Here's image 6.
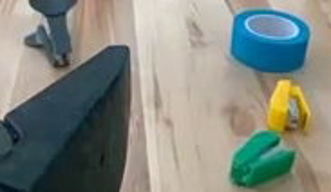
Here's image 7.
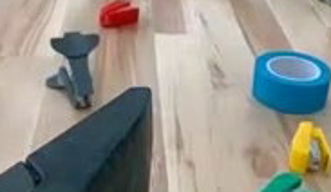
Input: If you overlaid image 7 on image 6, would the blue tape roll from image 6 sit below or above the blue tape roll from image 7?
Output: above
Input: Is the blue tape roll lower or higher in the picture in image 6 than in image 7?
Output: higher
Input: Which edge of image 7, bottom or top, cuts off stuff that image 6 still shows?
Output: bottom
